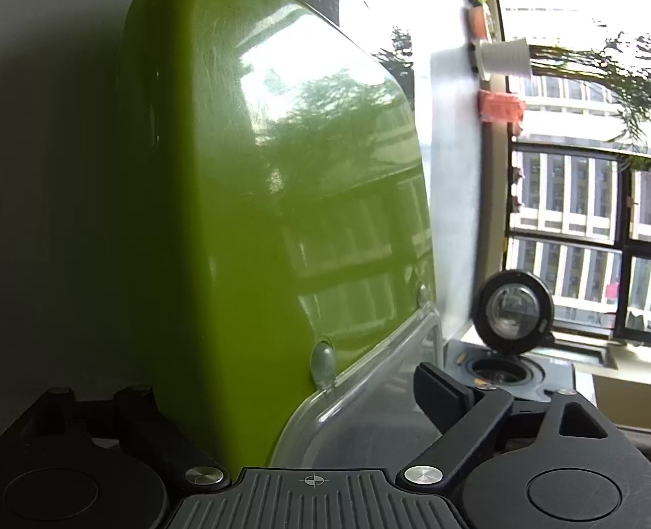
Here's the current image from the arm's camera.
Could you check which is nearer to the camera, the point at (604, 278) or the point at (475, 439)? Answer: The point at (475, 439) is closer to the camera.
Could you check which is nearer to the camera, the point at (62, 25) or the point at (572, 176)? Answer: The point at (62, 25) is closer to the camera.
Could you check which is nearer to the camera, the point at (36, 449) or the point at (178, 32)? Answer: The point at (36, 449) is closer to the camera.
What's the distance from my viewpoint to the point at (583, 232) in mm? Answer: I'd estimate 2126 mm.
